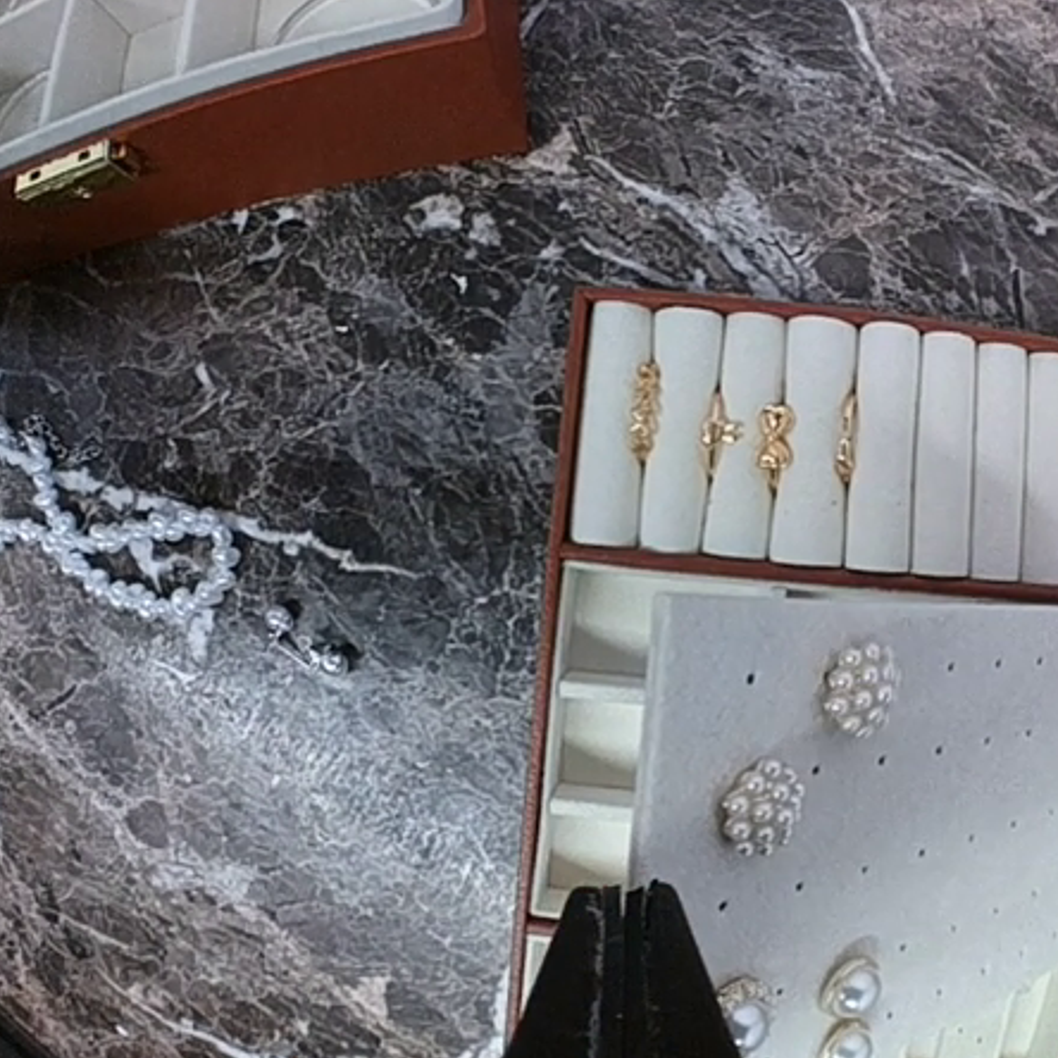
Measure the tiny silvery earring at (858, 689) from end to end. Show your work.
Physical span ~ 1.3 cm
Endpoints: (845, 732), (873, 643)
Span in the image = sqrt((873 - 845)**2 + (732 - 643)**2) = 93 px
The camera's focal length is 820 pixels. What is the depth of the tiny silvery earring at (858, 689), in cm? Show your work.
Depth = focal length * physical span / span in the image = 820 * 1.3 / 93 = 11.5 cm
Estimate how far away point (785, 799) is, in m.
0.10
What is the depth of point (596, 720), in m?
0.18
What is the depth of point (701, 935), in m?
0.10
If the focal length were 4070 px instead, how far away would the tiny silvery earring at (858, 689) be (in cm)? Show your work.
Depth = focal length * physical span / span in the image = 4070 * 1.3 / 93 = 56.9 cm
